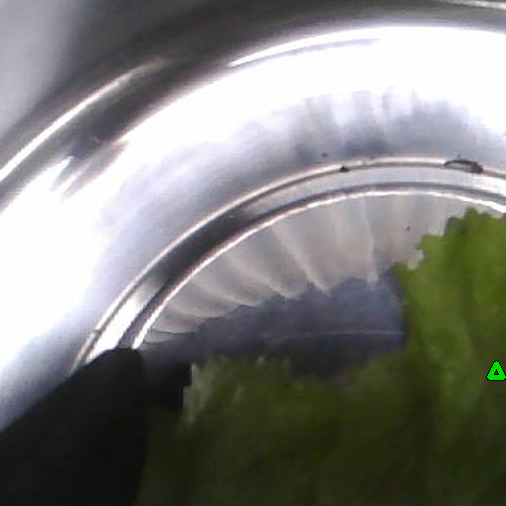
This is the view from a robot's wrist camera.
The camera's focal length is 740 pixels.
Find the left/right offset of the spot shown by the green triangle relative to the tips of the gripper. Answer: 0.020 metres to the right or so.
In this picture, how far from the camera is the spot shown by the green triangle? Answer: Looks like 0.111 metres.
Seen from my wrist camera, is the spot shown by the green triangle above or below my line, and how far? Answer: Looks like 0.008 metres up.
